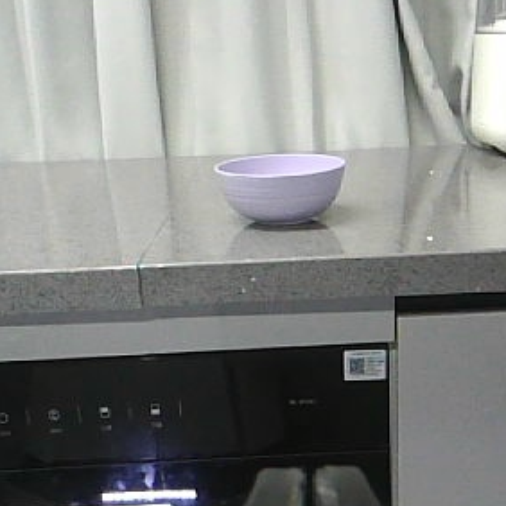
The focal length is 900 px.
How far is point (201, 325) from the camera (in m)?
0.817
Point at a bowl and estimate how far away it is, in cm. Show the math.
Pixel: (270, 187)
Endpoints: (223, 188), (338, 188)
Size in the image = 338 - 223 = 115 px
Actual size ≈ 11.3 cm
Depth = focal length · actual size / size in the image = 900 · 11.3 / 115 = 88.4 cm
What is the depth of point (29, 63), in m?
1.356
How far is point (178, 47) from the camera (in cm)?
136.4
